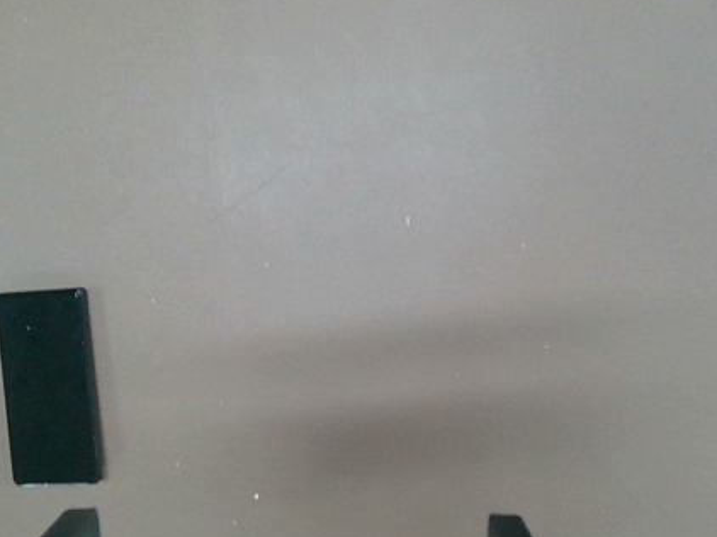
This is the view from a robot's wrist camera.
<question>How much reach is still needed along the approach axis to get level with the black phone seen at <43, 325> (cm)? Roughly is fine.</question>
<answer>35 cm</answer>
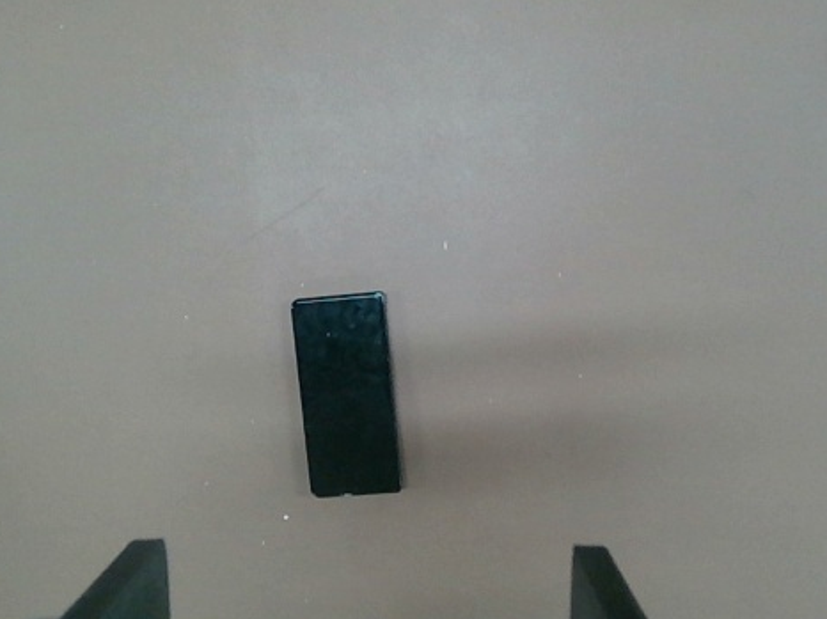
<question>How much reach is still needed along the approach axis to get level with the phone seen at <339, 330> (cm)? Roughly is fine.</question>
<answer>36 cm</answer>
